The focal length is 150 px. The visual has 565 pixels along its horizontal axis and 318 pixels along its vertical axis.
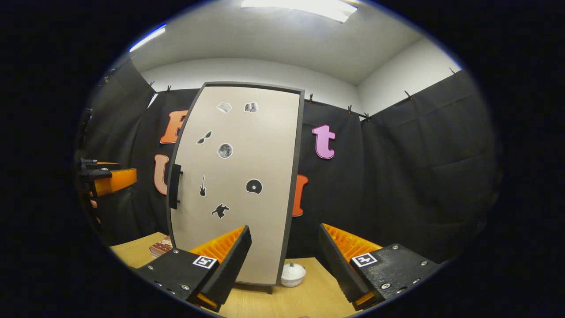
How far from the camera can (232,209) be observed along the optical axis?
363 mm

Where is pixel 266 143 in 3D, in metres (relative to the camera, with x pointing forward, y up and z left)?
(0.419, 0.065, 0.052)

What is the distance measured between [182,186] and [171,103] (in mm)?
1202

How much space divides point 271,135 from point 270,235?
34.3cm

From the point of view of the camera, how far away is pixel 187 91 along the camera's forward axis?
97.7 cm

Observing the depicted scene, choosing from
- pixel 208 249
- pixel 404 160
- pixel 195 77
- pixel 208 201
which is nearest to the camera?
pixel 208 249

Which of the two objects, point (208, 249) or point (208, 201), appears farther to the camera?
point (208, 201)

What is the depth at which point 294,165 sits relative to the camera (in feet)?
1.368

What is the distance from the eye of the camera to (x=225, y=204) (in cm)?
36.2

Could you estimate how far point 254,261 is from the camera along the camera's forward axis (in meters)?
0.333

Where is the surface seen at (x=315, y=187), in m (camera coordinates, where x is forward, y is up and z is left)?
(0.944, -0.194, -0.221)

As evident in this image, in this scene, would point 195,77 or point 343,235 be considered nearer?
point 343,235

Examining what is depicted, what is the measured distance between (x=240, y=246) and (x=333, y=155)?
1021 millimetres

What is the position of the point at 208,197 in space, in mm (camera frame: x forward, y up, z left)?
(357, -115, 218)

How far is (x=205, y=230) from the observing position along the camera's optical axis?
332mm

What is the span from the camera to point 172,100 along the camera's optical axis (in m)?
0.921

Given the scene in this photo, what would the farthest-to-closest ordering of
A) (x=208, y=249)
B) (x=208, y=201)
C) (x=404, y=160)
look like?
1. (x=404, y=160)
2. (x=208, y=201)
3. (x=208, y=249)

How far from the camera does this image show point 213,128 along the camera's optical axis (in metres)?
0.398

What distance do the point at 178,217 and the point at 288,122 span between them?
1.664ft

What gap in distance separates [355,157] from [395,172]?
374 mm

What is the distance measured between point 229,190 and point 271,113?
12.07 inches

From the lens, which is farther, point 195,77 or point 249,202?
point 195,77

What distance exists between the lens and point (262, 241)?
0.354 metres
